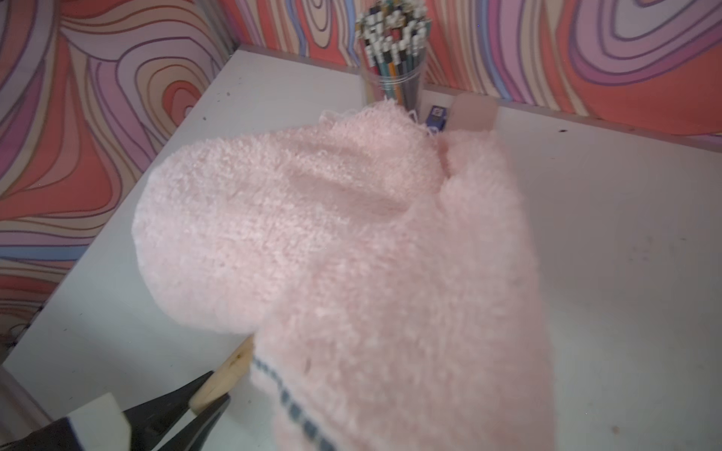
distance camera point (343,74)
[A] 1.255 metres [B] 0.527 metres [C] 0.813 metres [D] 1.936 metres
[B] 0.527 metres

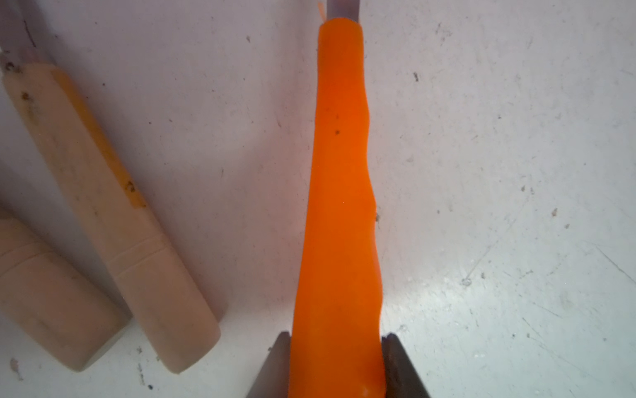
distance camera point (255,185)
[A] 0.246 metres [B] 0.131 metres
[B] 0.131 metres

